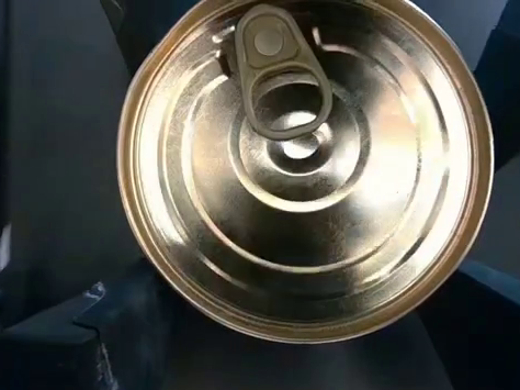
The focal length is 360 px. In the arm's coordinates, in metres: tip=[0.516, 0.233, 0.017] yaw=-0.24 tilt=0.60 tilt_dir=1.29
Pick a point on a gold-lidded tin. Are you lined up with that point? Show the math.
Gold-lidded tin: at (305, 232)
Spot straight below the gripper: (309, 257)
Error right in the image: about -0.004 m
Error up in the image: about 0.004 m
Image right, in the arm's axes = (cos(yaw), sin(yaw)) = (cos(-0.24), sin(-0.24)) = (0.971, -0.238)
Image up, in the arm's axes = (-sin(yaw), cos(yaw)) = (0.238, 0.971)
Move = error right * image right + error up * image up = -0.004 * (0.971, -0.238) + 0.004 * (0.238, 0.971) = (-0.003, 0.005) m
New position = tip + move = (0.516, 0.233) + (-0.003, 0.005) = (0.513, 0.238) m
Distance to move = sqrt((-0.003)^2 + 0.005^2) = 0.006 m
Lined up (within 0.02 m)? 0.006 < 0.02, so yes
